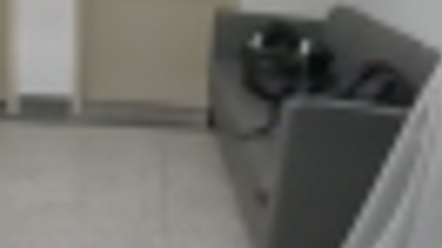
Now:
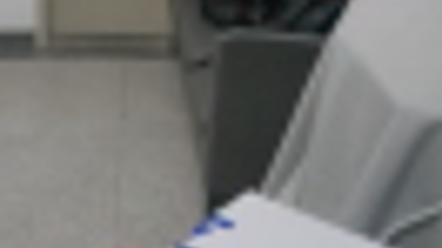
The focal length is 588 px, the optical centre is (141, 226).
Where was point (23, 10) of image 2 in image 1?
[60, 75]
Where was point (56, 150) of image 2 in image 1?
[101, 217]
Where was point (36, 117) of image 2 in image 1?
[77, 183]
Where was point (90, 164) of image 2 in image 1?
[137, 232]
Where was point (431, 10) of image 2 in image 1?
out of view
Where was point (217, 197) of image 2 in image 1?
out of view
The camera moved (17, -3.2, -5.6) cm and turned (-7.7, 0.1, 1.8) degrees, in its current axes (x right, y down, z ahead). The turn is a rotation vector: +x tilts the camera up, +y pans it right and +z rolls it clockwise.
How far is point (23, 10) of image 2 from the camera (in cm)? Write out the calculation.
Same point in image 1: (60, 75)
Lens distortion: too large to triangulate
Depth ≈ 317.4 cm
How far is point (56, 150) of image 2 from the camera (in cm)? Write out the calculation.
Same point in image 1: (101, 217)
Lens distortion: small
With the camera's turn undone = (101, 217) rotated by (7.7, -0.1, -1.8) degrees = (98, 139)
Parallax in x = 98 - 56 = 42 px
Pixels from centre = 98 - 141 = -43 px
Depth = (focal length * move right - pixels from centre * move ahead) / parallax = (588 * 17 - (-43) * (-5.6)) / 42 = (9996 - 240.8) / 42 = 9755.2 / 42 = 232.3 cm
